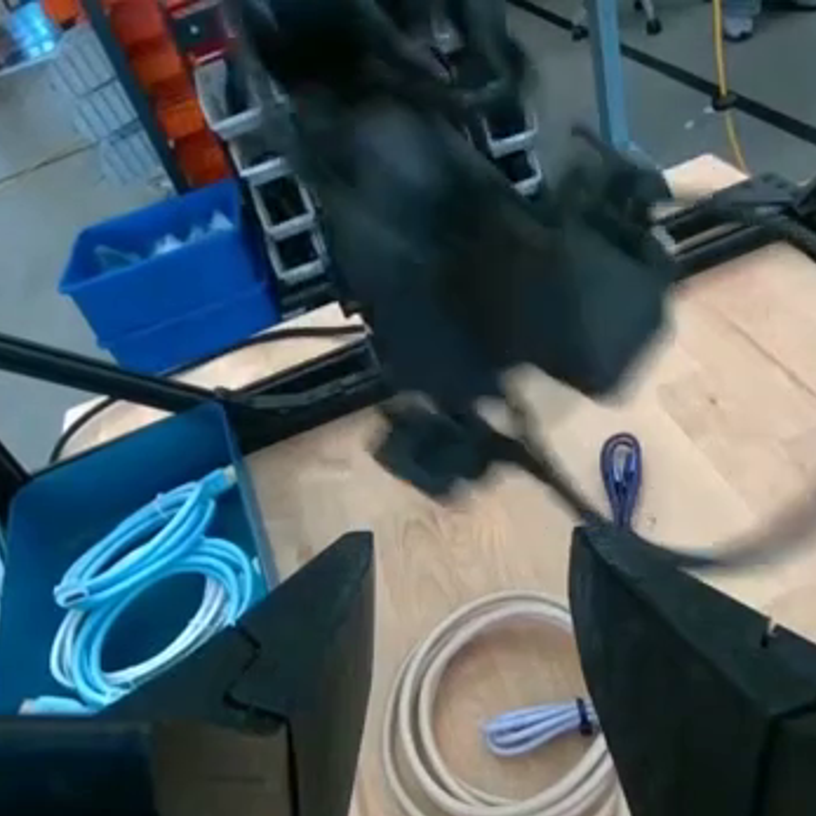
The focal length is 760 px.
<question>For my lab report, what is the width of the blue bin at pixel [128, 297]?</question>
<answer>I'd estimate 1.8 feet.</answer>
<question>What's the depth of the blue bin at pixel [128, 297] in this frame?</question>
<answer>Around 7.3 feet.</answer>
